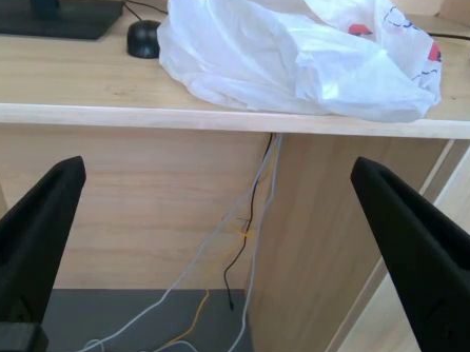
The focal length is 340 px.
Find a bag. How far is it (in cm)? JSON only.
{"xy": [293, 49], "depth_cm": 21.8}
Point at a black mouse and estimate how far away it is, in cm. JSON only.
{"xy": [143, 39], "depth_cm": 41.2}
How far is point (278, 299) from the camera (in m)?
0.854
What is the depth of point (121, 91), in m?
0.341
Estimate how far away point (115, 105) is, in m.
0.314
